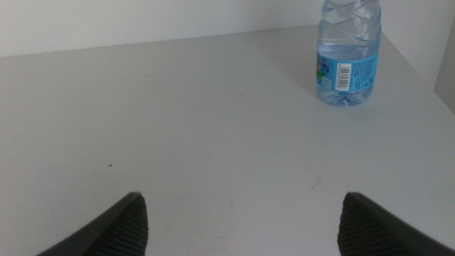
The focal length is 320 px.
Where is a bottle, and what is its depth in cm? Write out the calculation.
Pixel: (350, 24)
Edge pixels: (318, 50), (377, 54)
Apparent size = sqrt((377 - 318)^2 + (54 - 50)^2) = 59 px
Real size: about 6.1 cm
Distance from the camera = focal length * real size / apparent size = 320 * 6.1 / 59 = 33.1 cm
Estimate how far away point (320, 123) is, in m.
0.370
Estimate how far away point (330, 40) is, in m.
0.343
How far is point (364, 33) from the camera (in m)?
0.327
